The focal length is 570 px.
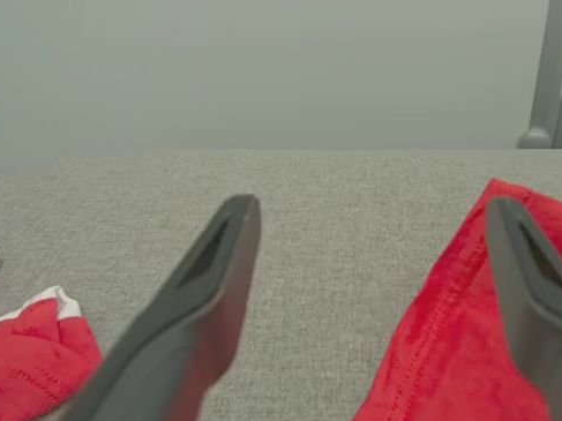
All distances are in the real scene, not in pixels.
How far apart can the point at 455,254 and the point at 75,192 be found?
24.8cm

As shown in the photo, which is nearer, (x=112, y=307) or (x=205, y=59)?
(x=112, y=307)

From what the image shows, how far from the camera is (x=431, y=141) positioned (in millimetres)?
685

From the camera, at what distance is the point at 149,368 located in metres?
0.072

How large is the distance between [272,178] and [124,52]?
400mm

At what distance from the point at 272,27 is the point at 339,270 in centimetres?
43.4

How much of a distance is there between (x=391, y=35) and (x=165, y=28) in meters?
0.258

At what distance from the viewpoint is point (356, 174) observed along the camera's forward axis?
0.355m

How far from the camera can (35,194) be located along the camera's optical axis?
37.5 cm

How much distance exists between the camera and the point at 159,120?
28.51 inches

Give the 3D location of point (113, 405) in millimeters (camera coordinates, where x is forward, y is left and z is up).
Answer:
(67, 19, -22)

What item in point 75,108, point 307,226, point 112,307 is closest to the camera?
point 112,307

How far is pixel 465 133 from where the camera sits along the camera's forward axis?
2.203 feet

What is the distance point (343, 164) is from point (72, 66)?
18.18 inches

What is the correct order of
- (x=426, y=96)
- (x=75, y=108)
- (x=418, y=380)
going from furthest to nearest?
(x=75, y=108) > (x=426, y=96) > (x=418, y=380)

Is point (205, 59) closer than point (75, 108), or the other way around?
point (205, 59)

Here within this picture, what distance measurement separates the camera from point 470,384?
19.5 centimetres

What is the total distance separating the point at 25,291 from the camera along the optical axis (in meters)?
0.290

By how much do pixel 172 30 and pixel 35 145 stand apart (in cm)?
25.8

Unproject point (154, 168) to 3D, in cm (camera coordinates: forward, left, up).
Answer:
(38.9, 8.4, 2.9)

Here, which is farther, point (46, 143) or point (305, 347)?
point (46, 143)

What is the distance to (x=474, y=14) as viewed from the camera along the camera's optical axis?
59.1cm

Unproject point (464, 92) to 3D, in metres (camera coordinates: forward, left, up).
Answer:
(0.644, -0.219, 0.141)
